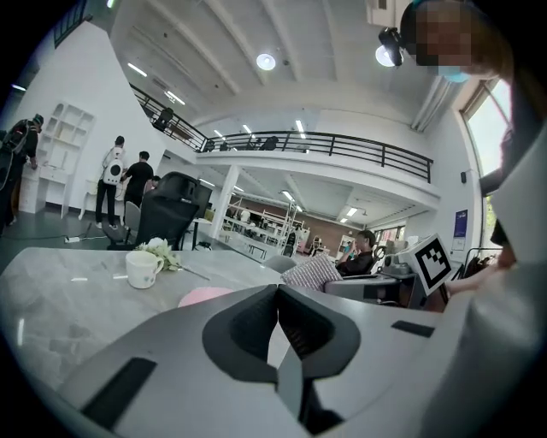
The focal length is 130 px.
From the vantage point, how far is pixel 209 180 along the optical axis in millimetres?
5173

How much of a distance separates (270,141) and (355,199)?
3.224 m

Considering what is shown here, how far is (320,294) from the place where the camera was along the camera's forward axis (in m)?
0.084

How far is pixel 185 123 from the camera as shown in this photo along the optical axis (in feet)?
11.218

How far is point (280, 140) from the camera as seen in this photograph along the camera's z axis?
3.450 m

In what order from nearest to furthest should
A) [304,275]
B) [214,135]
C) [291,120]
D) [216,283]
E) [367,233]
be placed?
[304,275]
[216,283]
[367,233]
[291,120]
[214,135]

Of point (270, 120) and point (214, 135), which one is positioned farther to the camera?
point (214, 135)

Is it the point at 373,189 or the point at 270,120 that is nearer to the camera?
the point at 373,189

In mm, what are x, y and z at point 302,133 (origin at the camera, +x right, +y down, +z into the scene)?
(718, -2436, 3132)

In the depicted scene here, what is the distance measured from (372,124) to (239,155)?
3.874m

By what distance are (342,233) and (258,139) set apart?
4.887 metres

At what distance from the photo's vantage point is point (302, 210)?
5.668m

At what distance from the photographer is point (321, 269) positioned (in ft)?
0.641

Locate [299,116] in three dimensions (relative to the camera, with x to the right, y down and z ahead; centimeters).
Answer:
(72.9, -328.2, 334.2)

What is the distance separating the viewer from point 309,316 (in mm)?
69

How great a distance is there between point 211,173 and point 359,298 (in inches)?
236.38

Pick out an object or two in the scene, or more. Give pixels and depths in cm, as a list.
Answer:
- scrubber (312, 272): 19.4 cm

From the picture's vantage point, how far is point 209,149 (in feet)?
14.473
